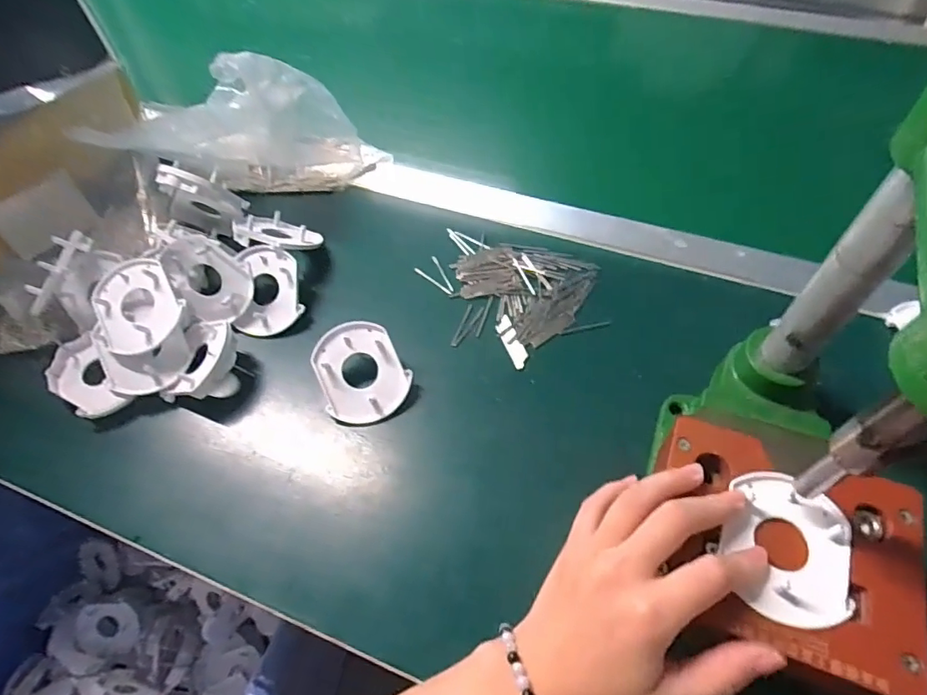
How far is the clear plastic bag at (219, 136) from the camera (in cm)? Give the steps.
Edges: (69, 132), (388, 160)
True size ≈ 27.5 cm
Size in the image = √((388 − 69)² + (160 − 132)²) = 320 px
Focal length ≈ 540 px
Depth = focal length × true size ÷ size in the image = 540 × 27.5 ÷ 320 = 46.4 cm
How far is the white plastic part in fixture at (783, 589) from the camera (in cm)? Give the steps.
Edges: (785, 474), (785, 625)
True size ≈ 7.2 cm
Size in the image = 625 − 474 = 151 px
Depth = focal length × true size ÷ size in the image = 540 × 7.2 ÷ 151 = 25.7 cm
